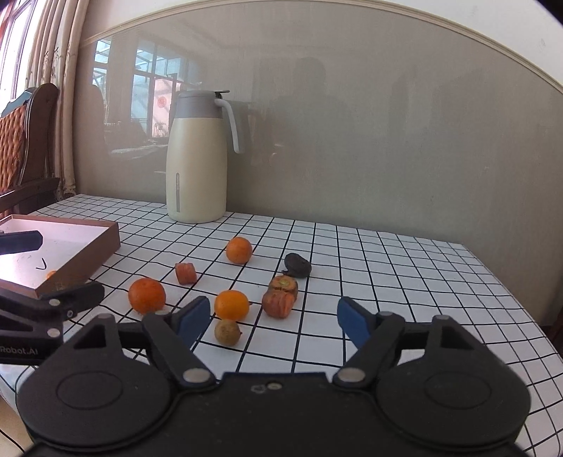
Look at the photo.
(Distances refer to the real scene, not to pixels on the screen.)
A straight line from pixel x=209, y=141 to pixel x=174, y=243 would be 21 cm long.
Measured from the camera, pixel x=86, y=225 is 38 cm away.
The camera's distance to pixel x=315, y=70 comes out to 49 cm.
Pixel x=357, y=128 has a depth from the camera of 52 cm.
From where the picture was taken, pixel x=264, y=314 is about 28 cm away.
